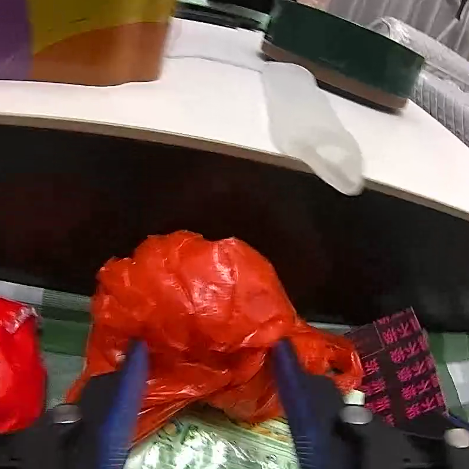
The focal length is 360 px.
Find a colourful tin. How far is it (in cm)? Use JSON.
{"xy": [2, 20], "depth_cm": 11.2}
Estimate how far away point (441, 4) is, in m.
1.411
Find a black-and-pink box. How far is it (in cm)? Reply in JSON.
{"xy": [404, 372], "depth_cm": 15.9}
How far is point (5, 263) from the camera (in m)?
0.160
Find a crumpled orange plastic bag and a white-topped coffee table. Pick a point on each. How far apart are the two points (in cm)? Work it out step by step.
Crumpled orange plastic bag: at (207, 307), depth ~ 10.7 cm
White-topped coffee table: at (154, 108), depth ~ 13.4 cm
Gap across the image ~ 7.7 cm
Depth gap = 13.4 - 10.7 = 2.7 cm
Straight-line distance = sqrt(gap across the image**2 + depth gap**2) = sqrt(7.7**2 + 2.7**2) = 8.2 cm
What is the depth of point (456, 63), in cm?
123.1
